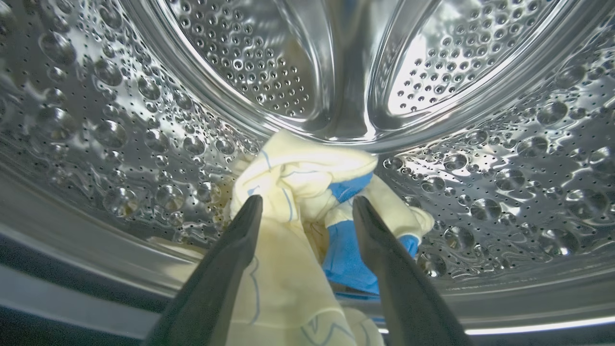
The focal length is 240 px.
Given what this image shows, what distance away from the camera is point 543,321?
0.11 metres

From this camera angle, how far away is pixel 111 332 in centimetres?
9.9

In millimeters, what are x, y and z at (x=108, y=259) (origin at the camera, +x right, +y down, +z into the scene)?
(-100, 48, 116)

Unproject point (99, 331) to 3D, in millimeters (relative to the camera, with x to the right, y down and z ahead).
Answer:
(-88, 71, 95)

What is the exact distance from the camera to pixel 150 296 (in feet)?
0.39

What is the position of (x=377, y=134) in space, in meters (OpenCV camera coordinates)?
(0.096, -0.042, 0.318)

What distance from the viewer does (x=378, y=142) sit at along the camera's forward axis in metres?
0.32

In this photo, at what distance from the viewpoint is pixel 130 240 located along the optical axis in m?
0.13

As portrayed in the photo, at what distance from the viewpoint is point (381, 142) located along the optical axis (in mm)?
319

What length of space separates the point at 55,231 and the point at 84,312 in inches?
1.52

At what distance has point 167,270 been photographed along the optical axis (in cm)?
13.5

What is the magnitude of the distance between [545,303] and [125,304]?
21.6 cm

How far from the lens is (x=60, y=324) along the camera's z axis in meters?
0.09

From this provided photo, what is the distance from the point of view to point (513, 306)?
0.13m
